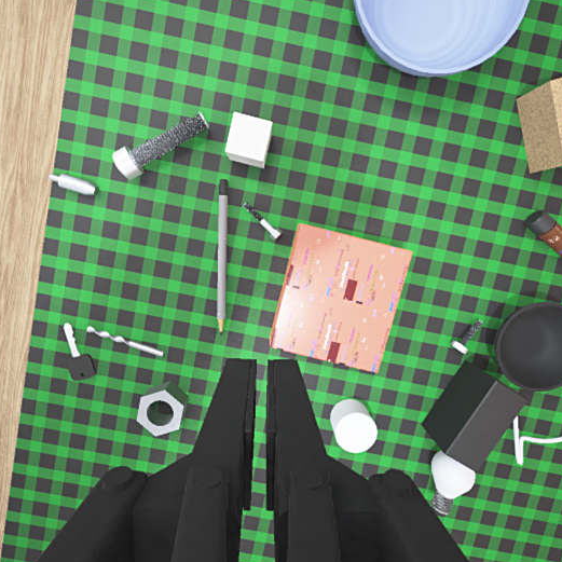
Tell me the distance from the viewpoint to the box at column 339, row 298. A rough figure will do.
Approximately 0.29 metres.
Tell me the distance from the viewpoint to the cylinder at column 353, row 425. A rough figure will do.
Approximately 0.31 metres.
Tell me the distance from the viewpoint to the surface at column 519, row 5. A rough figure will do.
Approximately 0.26 metres.
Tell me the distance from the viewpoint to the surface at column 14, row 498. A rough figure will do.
Approximately 0.34 metres.
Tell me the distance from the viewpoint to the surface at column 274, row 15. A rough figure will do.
Approximately 0.29 metres.
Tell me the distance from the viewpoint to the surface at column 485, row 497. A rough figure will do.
Approximately 0.36 metres.
